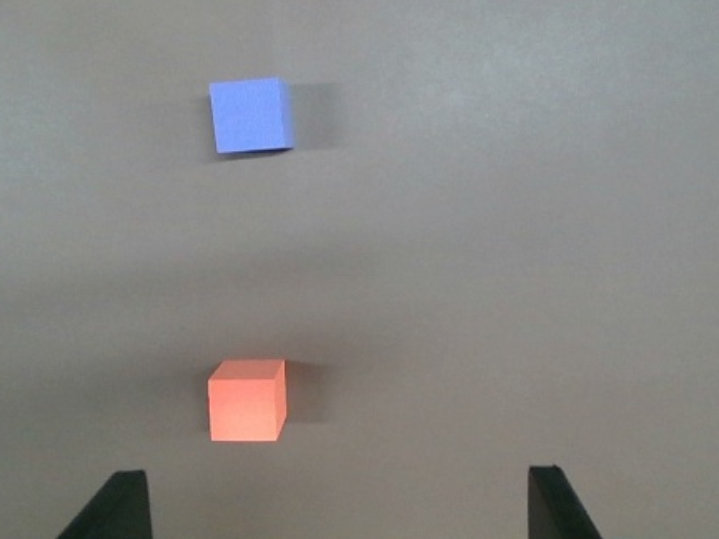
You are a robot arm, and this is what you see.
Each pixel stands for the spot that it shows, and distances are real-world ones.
1. Can you estimate how far the point at (515, 418) is from the point at (290, 431)? Tell me briefly.
Approximately 0.231 m.
2. Please tell me the depth of the point at (72, 233) as seen from the camera. Tell me briefly.
0.644 m from the camera.
3. Depth of the point at (155, 536) from the viewer? Tell me briefly.
Roughly 0.704 m.
